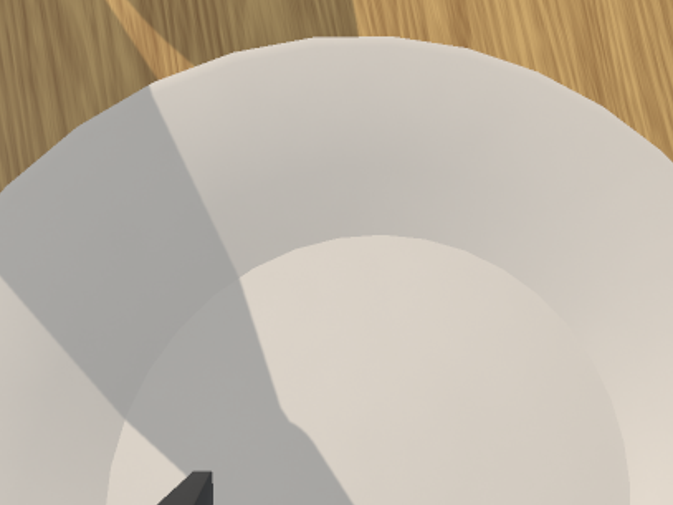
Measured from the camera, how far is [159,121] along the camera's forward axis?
0.204 meters

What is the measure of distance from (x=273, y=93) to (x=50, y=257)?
7.3 cm

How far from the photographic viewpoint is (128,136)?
0.202 meters

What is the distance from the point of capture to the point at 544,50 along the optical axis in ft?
0.807

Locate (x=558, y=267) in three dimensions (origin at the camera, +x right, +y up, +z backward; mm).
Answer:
(67, -4, -230)

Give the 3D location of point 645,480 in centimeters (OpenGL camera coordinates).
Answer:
(9.3, -6.8, -22.9)

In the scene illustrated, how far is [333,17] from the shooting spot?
23.5 cm

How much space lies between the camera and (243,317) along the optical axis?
0.708 feet

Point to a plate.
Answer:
(338, 356)

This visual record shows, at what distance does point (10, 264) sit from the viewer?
19.5cm

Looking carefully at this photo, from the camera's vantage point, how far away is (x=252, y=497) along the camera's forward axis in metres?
0.211

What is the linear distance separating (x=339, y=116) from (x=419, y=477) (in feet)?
0.344

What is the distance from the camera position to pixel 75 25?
0.221m

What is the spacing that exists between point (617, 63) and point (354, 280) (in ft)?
0.385
